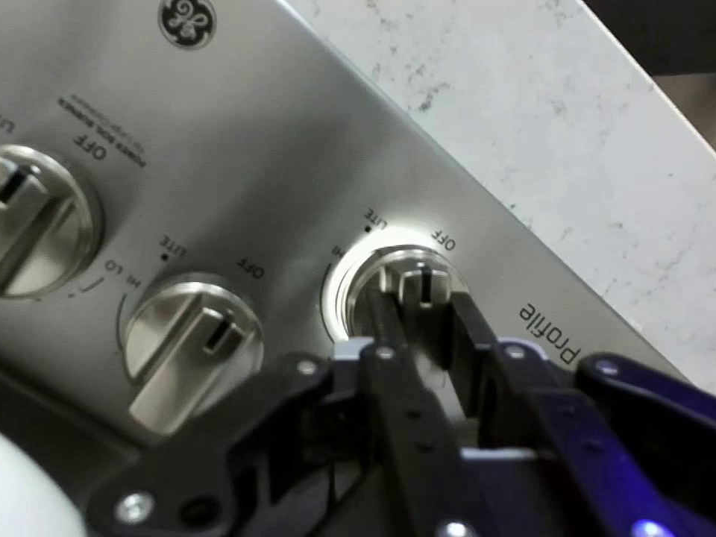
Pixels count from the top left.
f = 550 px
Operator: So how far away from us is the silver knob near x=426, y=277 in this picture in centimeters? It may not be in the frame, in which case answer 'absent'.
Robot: about 16.7 cm
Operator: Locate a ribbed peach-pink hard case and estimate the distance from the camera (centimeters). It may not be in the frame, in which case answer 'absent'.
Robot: absent
